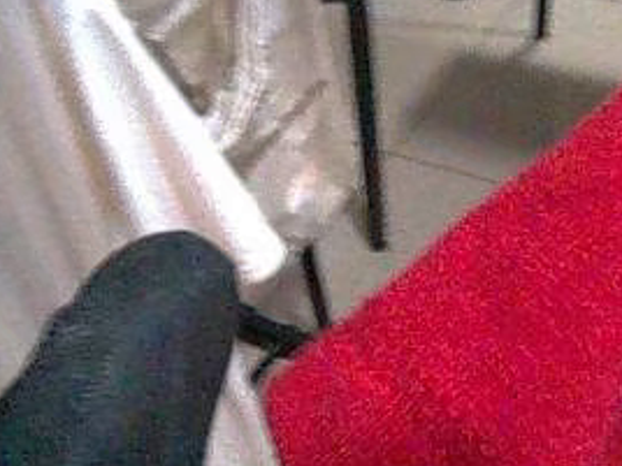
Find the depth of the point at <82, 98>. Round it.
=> about 50cm
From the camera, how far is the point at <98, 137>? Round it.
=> about 51cm
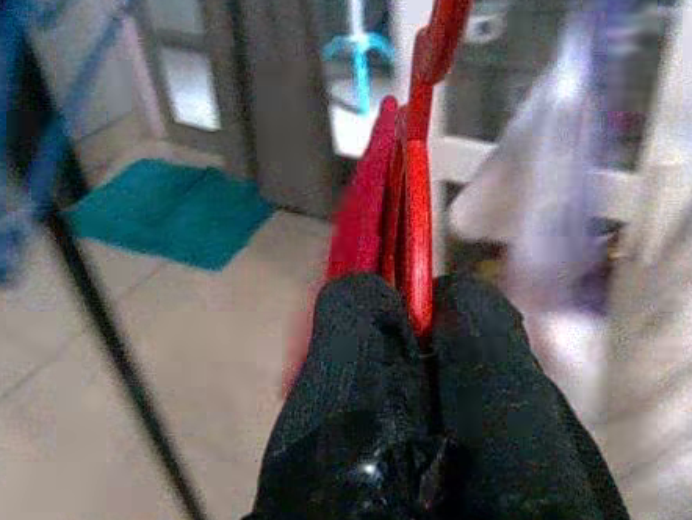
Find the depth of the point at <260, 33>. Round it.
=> about 117cm
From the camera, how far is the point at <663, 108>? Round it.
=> about 66cm
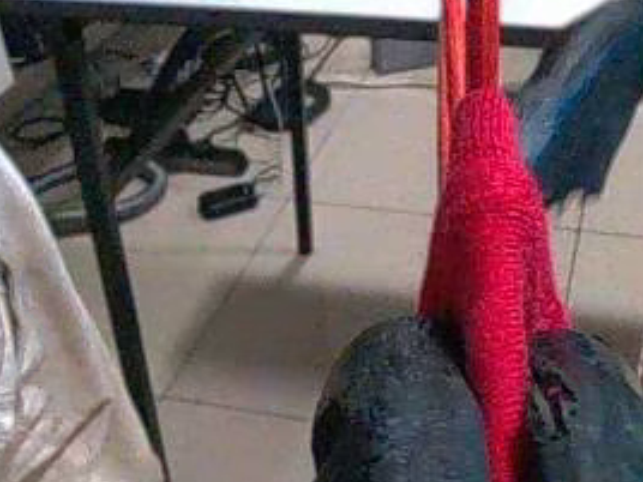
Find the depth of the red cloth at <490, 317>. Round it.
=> about 8cm
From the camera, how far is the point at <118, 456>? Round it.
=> about 79cm
